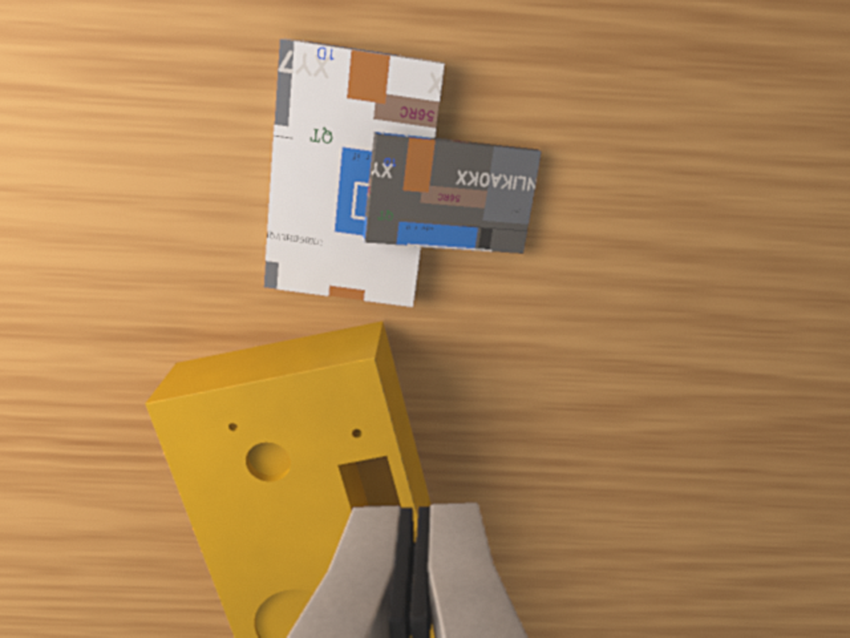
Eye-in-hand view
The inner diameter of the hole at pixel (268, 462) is 0.9 inches.
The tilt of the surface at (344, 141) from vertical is 90°.
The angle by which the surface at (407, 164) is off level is 13°.
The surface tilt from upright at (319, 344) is 0°.
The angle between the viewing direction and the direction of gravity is 21°.
